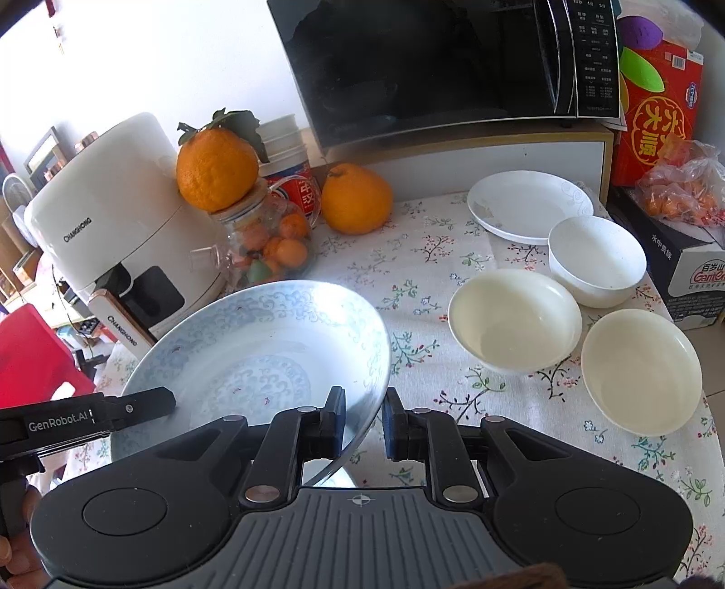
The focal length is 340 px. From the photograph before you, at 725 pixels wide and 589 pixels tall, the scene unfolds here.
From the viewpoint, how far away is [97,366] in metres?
0.946

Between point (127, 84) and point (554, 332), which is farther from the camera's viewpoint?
point (127, 84)

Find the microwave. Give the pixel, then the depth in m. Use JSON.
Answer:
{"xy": [443, 62], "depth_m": 0.336}

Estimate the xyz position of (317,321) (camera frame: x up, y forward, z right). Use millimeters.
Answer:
(-4, 195, -26)

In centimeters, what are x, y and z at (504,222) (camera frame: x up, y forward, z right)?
(12.1, 41.0, 18.7)

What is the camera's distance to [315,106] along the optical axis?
0.389 metres

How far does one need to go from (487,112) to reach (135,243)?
487mm

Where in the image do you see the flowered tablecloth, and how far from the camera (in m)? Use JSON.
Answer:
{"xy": [427, 280], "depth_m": 0.380}

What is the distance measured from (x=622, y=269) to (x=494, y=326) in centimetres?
17.2

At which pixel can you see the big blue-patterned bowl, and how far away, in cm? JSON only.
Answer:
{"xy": [272, 348], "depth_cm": 19.5}

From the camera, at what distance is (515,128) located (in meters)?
0.435

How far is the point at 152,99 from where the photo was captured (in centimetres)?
57.3

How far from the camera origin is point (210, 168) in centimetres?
31.2

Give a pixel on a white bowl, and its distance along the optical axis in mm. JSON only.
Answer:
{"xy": [596, 259], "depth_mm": 322}

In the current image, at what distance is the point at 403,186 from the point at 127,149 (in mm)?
410

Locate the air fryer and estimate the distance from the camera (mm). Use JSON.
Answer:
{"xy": [104, 217], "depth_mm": 308}

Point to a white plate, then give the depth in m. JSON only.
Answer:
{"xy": [530, 208], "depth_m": 0.420}

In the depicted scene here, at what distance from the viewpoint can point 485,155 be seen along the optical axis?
18.07 inches

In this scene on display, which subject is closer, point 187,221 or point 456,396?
point 456,396

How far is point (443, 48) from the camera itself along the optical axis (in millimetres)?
322

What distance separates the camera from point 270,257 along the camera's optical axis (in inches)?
16.35

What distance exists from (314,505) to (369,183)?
42.7 centimetres

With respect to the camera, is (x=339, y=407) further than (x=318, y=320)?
No
